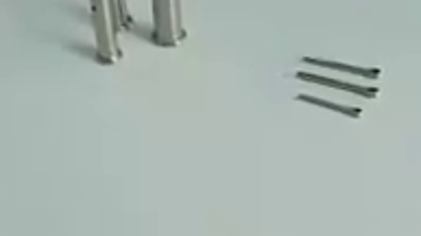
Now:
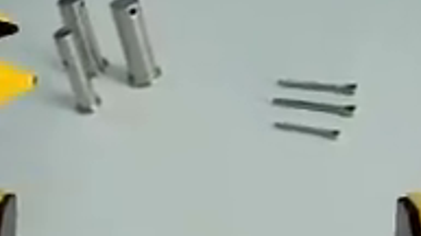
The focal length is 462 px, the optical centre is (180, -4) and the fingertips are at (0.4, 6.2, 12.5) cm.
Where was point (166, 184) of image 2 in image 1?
[185, 140]
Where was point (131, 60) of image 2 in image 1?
[159, 17]
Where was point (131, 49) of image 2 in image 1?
[161, 6]
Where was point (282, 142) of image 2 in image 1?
[303, 113]
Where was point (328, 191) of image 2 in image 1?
[346, 163]
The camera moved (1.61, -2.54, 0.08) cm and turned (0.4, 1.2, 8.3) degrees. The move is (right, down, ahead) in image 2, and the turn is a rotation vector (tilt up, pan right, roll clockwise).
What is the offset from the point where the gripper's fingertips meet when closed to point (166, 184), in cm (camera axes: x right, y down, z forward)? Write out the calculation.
Match in image 1: (185, 140)
Lens distortion: too large to triangulate
Depth by eye ≈ 23.9 cm
Right of the camera ≈ -0.7 cm
Down from the camera ≈ 10.3 cm
From the fingertips = (right, down, depth) - fingertips = (-0.7, 10.3, 23.9) - (0.4, 6.2, 12.5) = (-1.1, 4.1, 11.4) cm
Is that point where the fingertips would close? no
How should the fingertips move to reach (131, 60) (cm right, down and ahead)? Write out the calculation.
Match in image 1: (159, 17)
Lens distortion: small
Without the rotation = (159, 17) rotated by (-0.4, -1.2, -8.3) degrees = (153, 24)
Disparity in y = 24 - 60 = -36 px
Pixels from centre = 24 - (-4) = 28 px
Depth = (focal length · move down - pixels from centre · move ahead) / disparity = (462 · (-2.54) - 28 · 0.08) / (-36) = (-1173.48 - 2.24) / (-36) = -1175.72 / (-36) = 32.7 cm
Right of the camera = (x - centre x) · depth / focal length = (131 - 180) · 32.7 / 462 = -3.5 cm
Down from the camera = (y - centre y) · depth / focal length = (60 - (-4)) · 32.7 / 462 = 4.5 cm
From the fingertips = (right, down, depth) - fingertips = (-3.5, 4.5, 32.7) - (0.4, 6.2, 12.5) = (-3.9, -1.7, 20.2) cm
Is that point where the fingertips would close? no
